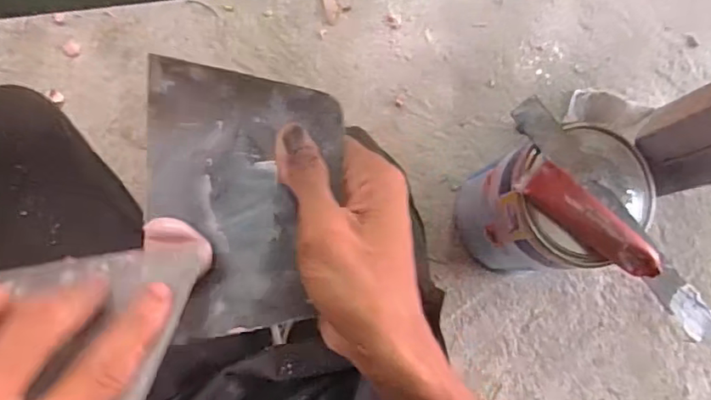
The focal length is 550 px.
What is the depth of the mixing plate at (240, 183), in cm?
28.1
